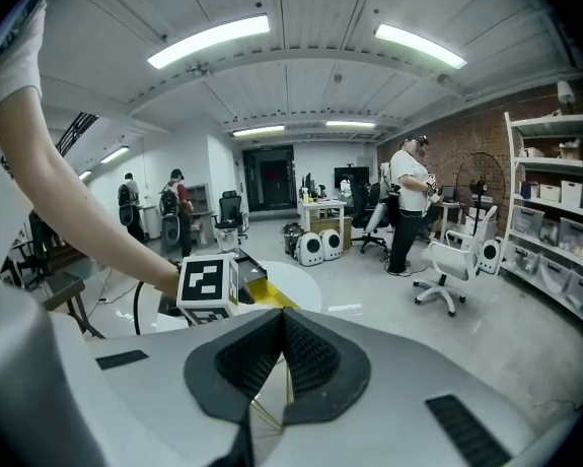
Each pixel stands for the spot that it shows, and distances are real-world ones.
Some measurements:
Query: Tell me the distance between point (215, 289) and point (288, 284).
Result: 0.34 meters or so.
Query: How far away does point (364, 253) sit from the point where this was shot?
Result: Close to 2.16 meters.
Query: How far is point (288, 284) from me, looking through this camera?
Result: That's 0.48 meters.
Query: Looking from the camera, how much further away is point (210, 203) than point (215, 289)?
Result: Point (210, 203) sits 2.69 meters further back.
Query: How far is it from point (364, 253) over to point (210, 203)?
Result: They're about 2.96 meters apart.
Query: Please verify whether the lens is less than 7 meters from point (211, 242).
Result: yes
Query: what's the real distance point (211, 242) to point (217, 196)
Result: They're about 1.00 meters apart.
